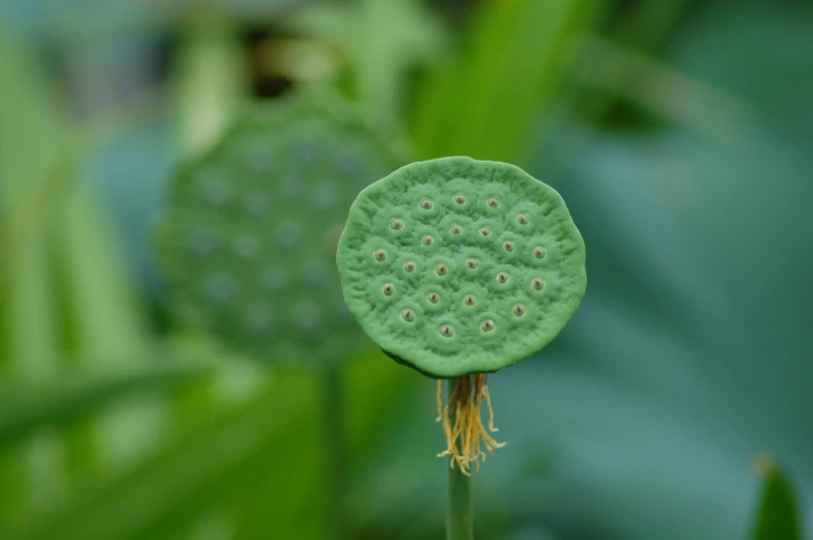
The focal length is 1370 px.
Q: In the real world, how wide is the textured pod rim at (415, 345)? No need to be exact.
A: roughly 0.10 metres
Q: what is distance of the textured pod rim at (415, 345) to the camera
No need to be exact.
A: I'd estimate 0.52 metres.
